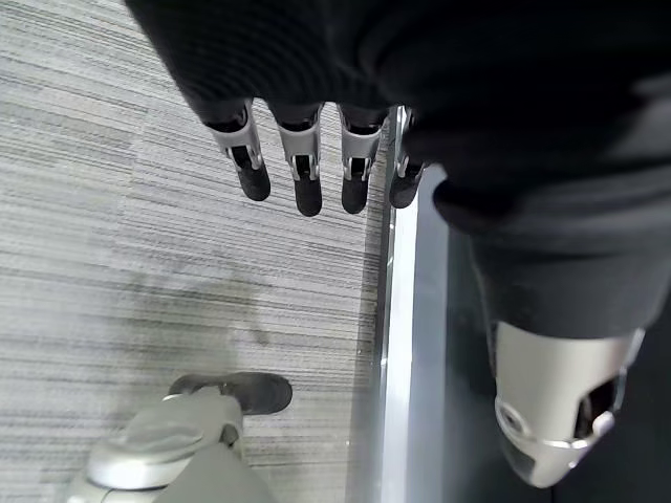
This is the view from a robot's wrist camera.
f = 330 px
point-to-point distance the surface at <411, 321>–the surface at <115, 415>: 0.428 m.
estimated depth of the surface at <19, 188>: 0.454 m.
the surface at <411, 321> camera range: 0.467 m.
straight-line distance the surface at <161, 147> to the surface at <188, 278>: 0.215 m.
